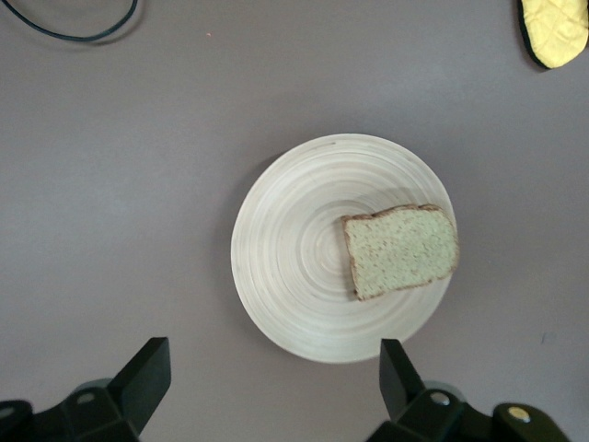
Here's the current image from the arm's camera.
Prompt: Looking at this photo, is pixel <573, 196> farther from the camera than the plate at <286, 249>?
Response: yep

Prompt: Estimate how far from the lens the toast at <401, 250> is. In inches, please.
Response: It's roughly 18.7 in from the lens.

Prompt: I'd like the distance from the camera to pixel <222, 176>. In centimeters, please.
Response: It's roughly 45.7 cm from the lens.

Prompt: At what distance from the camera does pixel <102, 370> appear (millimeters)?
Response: It's 466 mm away.

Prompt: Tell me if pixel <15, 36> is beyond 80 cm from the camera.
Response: nope

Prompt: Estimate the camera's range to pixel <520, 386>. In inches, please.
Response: About 23.5 in.

